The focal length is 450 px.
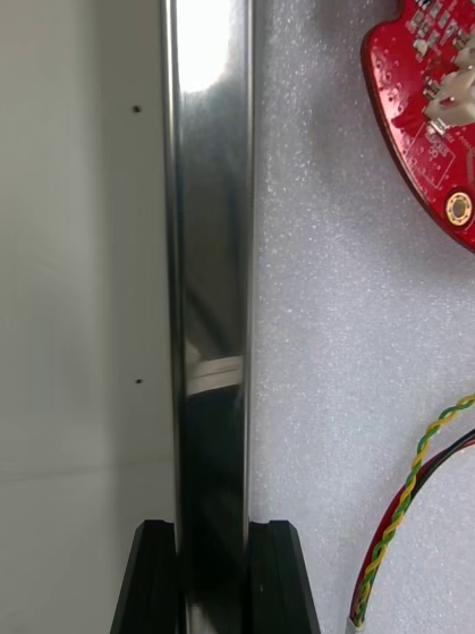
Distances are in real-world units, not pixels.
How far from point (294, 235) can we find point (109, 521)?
0.301 ft

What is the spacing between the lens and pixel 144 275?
10.5 centimetres

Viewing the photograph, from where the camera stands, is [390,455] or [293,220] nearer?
[293,220]

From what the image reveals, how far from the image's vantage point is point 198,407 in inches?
3.06

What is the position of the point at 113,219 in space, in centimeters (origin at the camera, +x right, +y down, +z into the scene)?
(-2.8, -2.2, 10.0)

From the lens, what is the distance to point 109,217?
100mm

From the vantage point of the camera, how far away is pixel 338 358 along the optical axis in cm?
12.4

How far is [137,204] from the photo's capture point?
10.1 centimetres

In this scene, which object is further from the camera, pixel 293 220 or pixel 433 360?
pixel 433 360

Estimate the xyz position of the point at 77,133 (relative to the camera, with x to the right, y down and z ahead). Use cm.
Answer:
(-3.4, -3.9, 9.3)

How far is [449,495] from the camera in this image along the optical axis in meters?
0.147

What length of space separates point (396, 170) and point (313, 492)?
0.306 feet

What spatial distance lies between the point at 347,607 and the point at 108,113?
0.543 feet

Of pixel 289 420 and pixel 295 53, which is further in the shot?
pixel 289 420

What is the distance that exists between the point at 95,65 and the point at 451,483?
155 millimetres

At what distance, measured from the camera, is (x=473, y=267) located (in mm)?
126

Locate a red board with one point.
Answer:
(438, 102)

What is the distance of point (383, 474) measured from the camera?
0.455 feet
